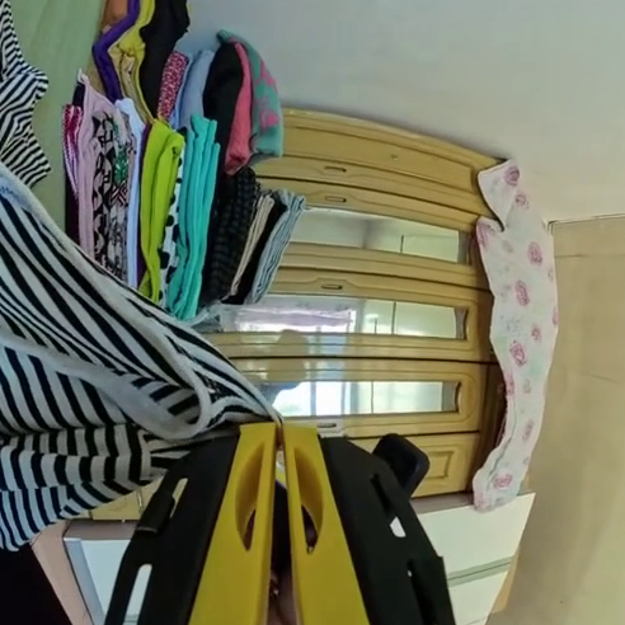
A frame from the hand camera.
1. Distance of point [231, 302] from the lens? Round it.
About 115 centimetres.
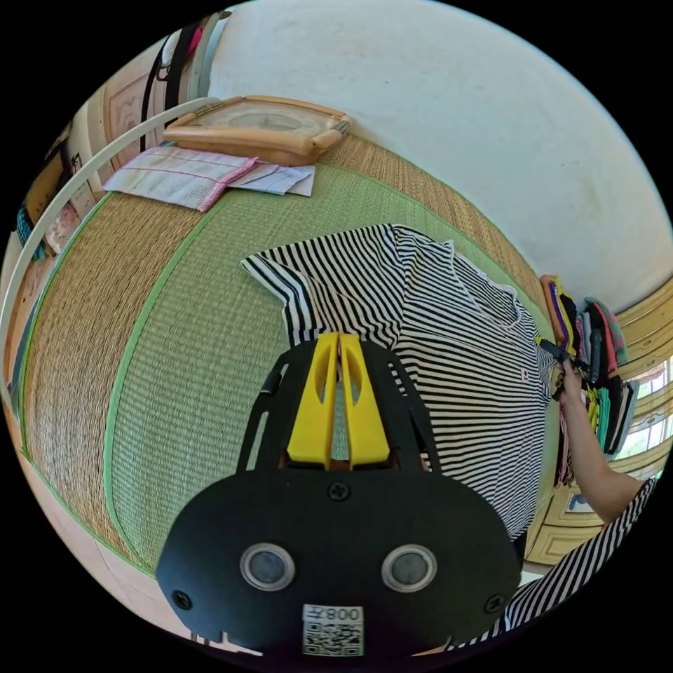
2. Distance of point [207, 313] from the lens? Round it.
About 17 centimetres.
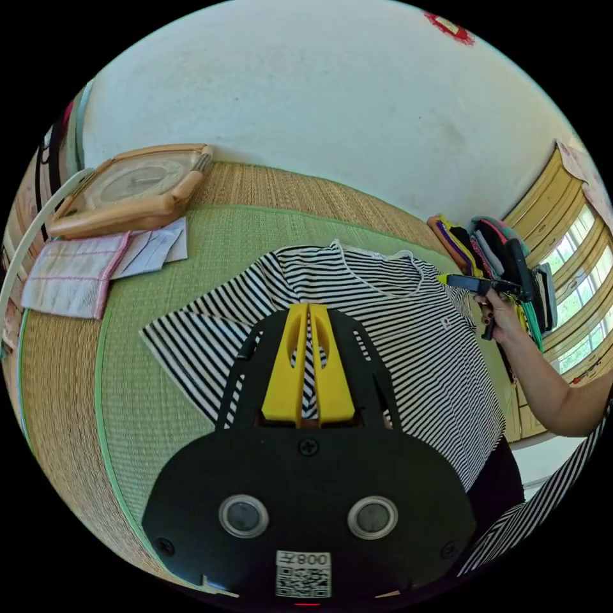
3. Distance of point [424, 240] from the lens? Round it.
About 65 centimetres.
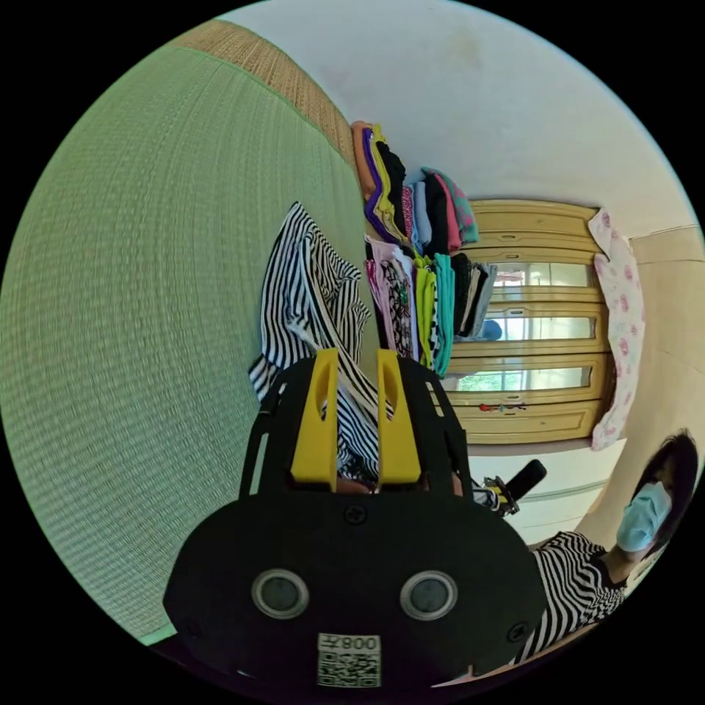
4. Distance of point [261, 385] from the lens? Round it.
About 22 centimetres.
